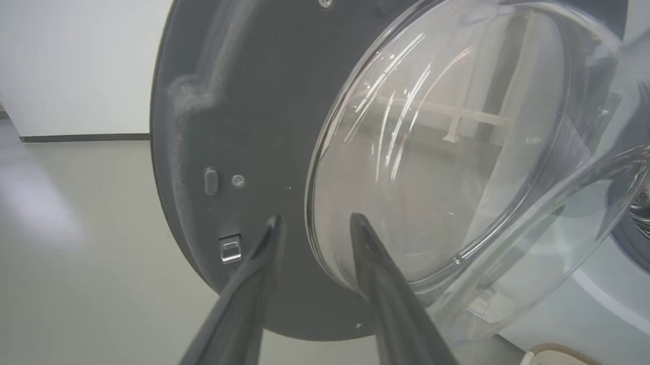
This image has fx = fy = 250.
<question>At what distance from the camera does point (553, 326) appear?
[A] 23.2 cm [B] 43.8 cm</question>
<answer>B</answer>
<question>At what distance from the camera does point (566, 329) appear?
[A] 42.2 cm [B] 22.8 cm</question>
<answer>A</answer>
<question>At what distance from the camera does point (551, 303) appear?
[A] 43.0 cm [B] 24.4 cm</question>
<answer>A</answer>
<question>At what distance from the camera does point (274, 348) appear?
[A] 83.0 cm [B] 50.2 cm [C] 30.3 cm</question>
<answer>B</answer>
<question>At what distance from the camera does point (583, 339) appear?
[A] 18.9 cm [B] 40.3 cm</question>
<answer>B</answer>
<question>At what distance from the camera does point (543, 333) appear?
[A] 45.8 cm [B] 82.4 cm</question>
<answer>A</answer>
